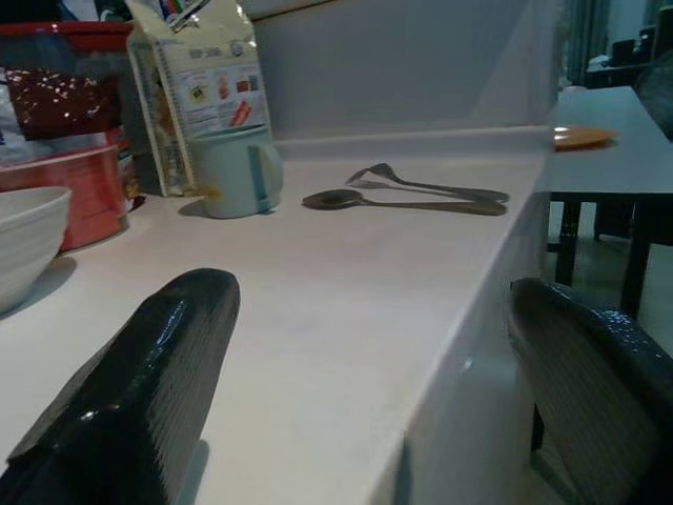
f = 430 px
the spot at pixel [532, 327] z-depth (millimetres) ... 91
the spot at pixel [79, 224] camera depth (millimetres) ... 395
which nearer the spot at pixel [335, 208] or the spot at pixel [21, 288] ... spot at pixel [21, 288]
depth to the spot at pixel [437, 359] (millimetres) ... 181
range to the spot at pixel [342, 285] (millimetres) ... 257
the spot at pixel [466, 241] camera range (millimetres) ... 293
